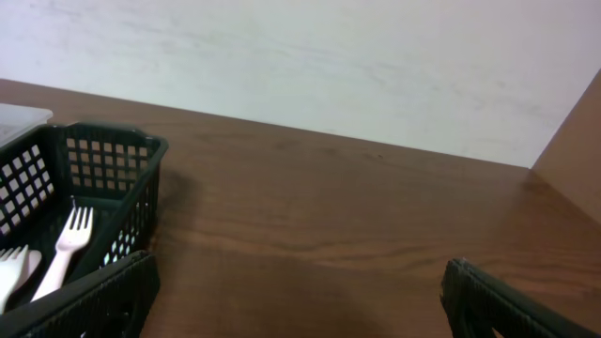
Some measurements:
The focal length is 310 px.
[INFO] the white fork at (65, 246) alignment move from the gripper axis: Left 211 mm, down 107 mm.
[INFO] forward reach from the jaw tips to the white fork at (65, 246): 145 mm.
